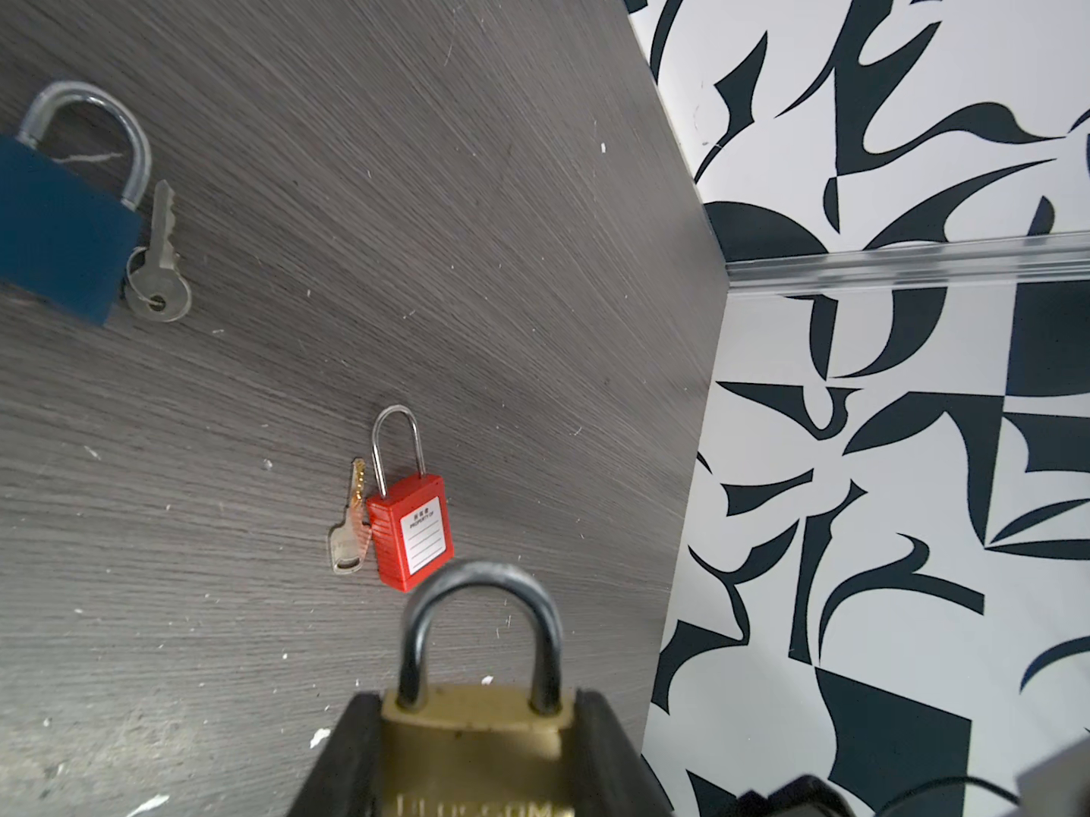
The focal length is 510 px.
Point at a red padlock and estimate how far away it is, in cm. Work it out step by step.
Location: (405, 510)
Edges: (366, 504), (444, 490)
Apparent size = sqrt((444 - 366)^2 + (504 - 490)^2) = 79 px
Physical size: about 4.2 cm
Depth = focal length * physical size / apparent size = 510 * 4.2 / 79 = 27.1 cm
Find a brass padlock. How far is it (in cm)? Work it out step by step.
Location: (477, 779)
Edges: (382, 711), (573, 711)
Apparent size = 573 - 382 = 191 px
Physical size: about 3.3 cm
Depth = focal length * physical size / apparent size = 510 * 3.3 / 191 = 8.8 cm
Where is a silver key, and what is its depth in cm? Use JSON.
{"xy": [158, 289], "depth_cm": 17.4}
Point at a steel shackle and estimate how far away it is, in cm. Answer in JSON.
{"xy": [61, 92], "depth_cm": 14.9}
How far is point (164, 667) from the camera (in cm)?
19.2
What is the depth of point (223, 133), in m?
0.189
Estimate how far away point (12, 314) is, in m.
0.149
